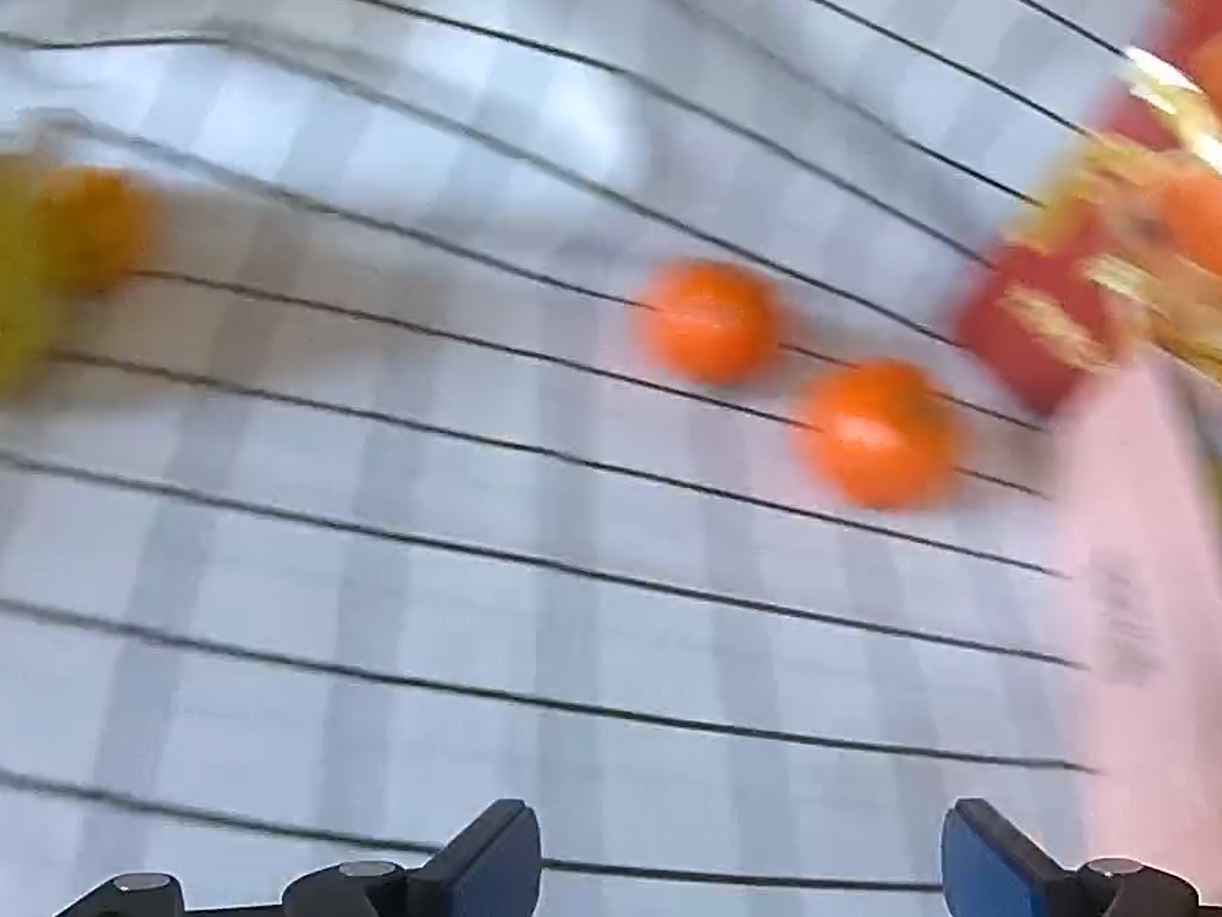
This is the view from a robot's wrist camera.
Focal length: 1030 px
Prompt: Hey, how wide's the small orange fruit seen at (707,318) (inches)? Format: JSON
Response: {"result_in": 1.7}

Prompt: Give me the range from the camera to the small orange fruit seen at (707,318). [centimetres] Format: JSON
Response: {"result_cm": 29.7}

